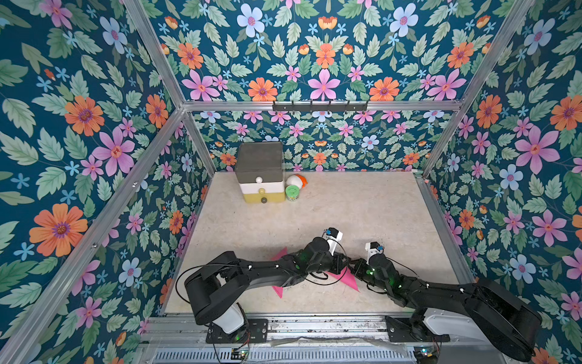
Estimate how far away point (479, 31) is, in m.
0.760
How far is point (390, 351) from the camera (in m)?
0.713
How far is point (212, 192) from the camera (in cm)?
114.7
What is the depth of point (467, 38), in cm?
77.4
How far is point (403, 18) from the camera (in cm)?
72.5
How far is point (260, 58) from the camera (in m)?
0.816
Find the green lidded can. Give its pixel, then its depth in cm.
(292, 192), 107.0 cm
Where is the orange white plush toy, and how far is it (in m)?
(295, 179), 1.121 m
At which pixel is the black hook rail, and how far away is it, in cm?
(293, 108), 92.5 cm
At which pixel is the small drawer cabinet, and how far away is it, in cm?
(259, 174), 93.2 cm
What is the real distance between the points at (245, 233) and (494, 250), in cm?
98.9
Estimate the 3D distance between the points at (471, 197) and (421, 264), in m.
0.358
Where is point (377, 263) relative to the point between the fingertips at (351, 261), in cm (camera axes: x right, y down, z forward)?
5.5, -3.2, -12.6
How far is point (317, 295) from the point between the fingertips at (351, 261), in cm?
18.3
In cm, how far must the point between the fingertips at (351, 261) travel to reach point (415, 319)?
25.2
